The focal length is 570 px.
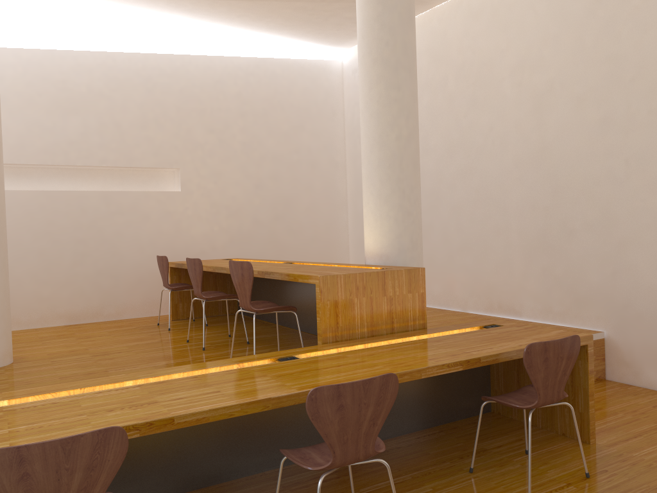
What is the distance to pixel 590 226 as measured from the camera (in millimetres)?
4514

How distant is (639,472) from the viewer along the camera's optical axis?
277 cm

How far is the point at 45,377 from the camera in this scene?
142 inches

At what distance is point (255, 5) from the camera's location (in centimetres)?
582

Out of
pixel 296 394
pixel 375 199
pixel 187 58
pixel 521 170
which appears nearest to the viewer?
pixel 296 394

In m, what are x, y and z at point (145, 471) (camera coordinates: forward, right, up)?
(2.63, -0.85, -1.04)

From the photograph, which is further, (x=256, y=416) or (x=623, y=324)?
(x=623, y=324)

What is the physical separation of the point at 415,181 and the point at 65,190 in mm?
3769

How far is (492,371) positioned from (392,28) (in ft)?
8.00

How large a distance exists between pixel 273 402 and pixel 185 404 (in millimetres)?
328

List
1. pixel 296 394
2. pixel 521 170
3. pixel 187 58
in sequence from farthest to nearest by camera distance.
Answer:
pixel 187 58, pixel 521 170, pixel 296 394

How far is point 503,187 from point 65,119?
442 cm

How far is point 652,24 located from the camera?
403 cm

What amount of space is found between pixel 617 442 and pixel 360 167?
15.7 ft

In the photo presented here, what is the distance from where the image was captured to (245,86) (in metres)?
6.84

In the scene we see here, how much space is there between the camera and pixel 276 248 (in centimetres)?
705

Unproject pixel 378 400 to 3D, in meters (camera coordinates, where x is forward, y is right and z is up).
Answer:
(2.07, 0.18, -0.56)

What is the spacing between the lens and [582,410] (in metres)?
3.17

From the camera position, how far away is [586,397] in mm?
3147

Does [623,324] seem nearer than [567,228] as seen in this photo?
Yes

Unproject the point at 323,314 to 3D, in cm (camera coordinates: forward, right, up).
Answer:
(317, -3, -38)

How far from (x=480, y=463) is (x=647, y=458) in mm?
860

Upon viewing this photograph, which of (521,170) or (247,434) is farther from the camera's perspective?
(521,170)
